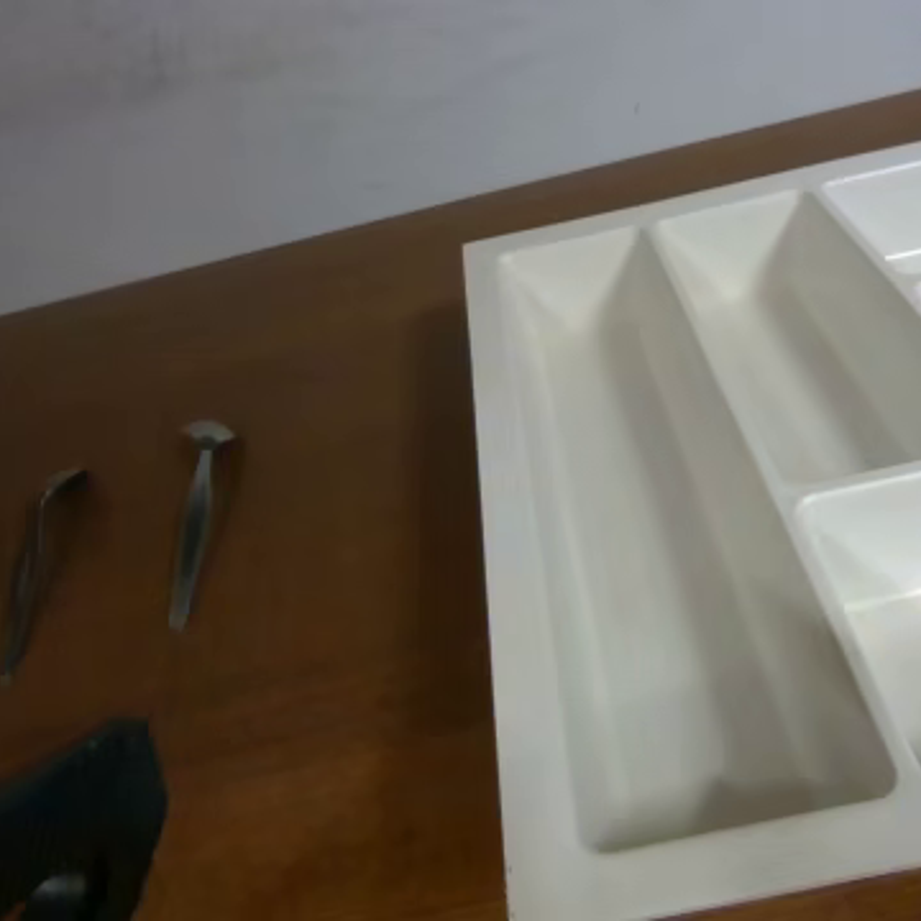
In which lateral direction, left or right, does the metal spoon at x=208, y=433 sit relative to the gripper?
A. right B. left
B

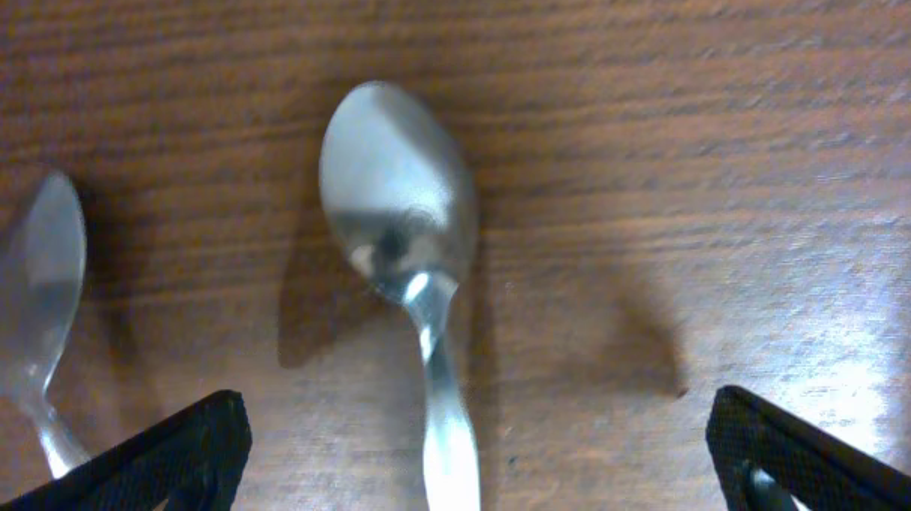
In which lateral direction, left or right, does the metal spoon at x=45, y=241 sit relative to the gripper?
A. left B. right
A

